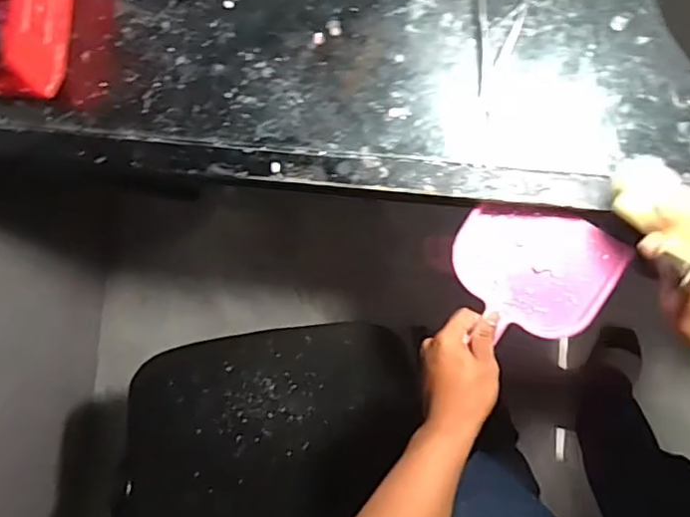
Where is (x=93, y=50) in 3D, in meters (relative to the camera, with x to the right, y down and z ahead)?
(-0.279, -0.234, 0.632)

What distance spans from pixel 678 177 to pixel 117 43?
1.998 ft

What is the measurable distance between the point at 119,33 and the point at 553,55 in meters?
0.473

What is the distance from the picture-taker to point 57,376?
1.257 meters

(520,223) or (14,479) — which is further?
(14,479)

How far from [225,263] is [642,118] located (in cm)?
101.7

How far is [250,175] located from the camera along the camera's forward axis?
24.42 inches

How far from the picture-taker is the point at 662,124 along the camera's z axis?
1.867 ft

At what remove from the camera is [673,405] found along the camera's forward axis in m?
1.120

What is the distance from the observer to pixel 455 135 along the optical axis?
1.955 feet

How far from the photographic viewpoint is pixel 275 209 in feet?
4.512

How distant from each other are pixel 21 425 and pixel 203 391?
0.497 m

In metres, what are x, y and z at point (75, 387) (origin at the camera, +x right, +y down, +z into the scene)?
(-0.563, 0.260, 1.296)

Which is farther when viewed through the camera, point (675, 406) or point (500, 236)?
point (675, 406)

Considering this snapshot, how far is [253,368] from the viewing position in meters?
0.929

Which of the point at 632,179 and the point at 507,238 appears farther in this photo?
the point at 507,238

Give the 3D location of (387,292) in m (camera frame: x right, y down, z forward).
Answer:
(0.091, 0.063, 1.252)

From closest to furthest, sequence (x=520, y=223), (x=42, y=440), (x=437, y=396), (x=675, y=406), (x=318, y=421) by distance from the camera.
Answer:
(x=437, y=396)
(x=520, y=223)
(x=318, y=421)
(x=675, y=406)
(x=42, y=440)

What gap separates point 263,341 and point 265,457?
0.578 feet

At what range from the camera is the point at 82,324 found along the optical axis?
4.232ft

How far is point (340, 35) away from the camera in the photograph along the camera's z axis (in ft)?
1.974

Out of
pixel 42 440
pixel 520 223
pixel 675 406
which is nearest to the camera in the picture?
pixel 520 223

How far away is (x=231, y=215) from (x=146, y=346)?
341 millimetres
